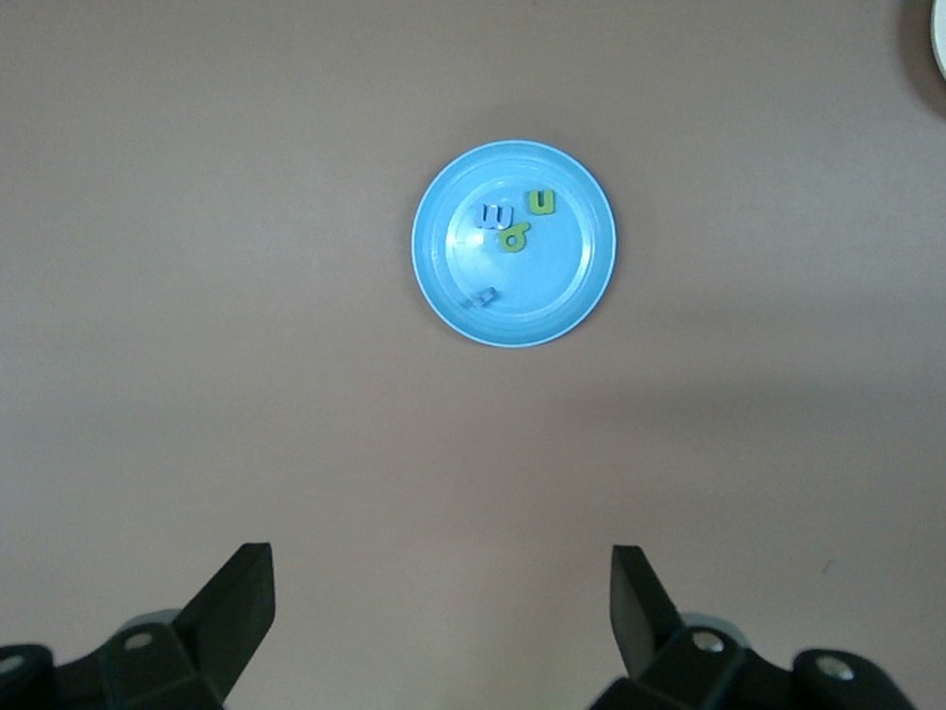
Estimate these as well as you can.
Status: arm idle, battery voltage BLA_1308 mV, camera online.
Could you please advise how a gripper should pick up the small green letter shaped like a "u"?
Pinch it gently by its edges.
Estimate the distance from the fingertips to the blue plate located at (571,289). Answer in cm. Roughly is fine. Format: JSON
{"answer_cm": 44}
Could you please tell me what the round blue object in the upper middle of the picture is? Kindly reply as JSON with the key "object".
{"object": "plate"}
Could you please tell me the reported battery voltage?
BLA_1308 mV
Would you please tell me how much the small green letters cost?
I'm sorry, but I can't tell their price from the photo.
